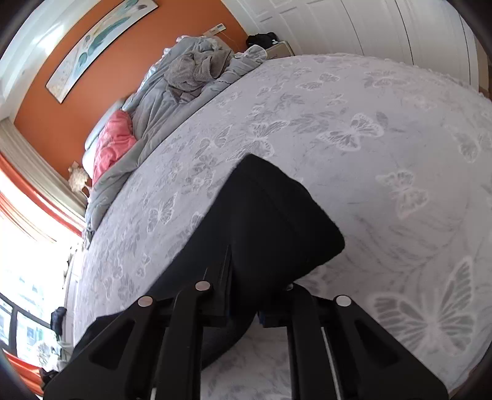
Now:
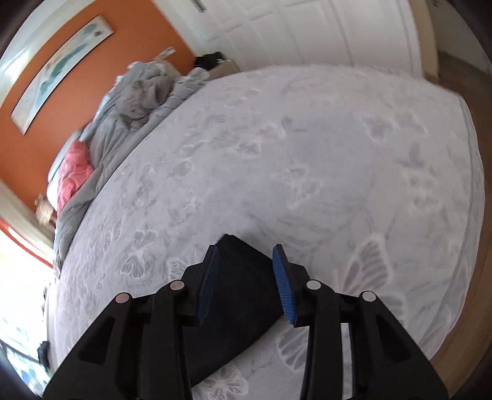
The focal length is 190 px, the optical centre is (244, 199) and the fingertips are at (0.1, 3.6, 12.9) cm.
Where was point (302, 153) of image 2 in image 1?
[406, 156]
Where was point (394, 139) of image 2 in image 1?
[479, 162]
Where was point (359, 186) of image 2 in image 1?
[458, 205]
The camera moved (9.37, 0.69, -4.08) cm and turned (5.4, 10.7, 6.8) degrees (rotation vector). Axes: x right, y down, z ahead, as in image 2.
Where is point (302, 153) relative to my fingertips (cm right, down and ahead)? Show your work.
Same point in image 1: (406, 156)
Lens distortion: too large to triangulate
Depth ~ 27.9 cm
Right of the camera ~ 9.0 cm
Down from the camera ~ -7.2 cm
Offset = (right, down, depth) - fingertips = (9.0, -7.2, 27.9) - (0.1, 3.6, 12.9) = (8.9, -10.8, 15.0) cm
Would the fingertips close on that exact spot? no
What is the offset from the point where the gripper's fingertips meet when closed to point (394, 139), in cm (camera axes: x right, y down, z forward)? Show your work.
Same point in image 1: (479, 162)
Lens distortion: too large to triangulate
Depth ~ 20.5 cm
Right of the camera ~ 22.1 cm
Down from the camera ~ -9.0 cm
Offset = (right, down, depth) - fingertips = (22.1, -9.0, 20.5) - (0.1, 3.6, 12.9) = (22.0, -12.6, 7.6) cm
Would the fingertips close on that exact spot? no
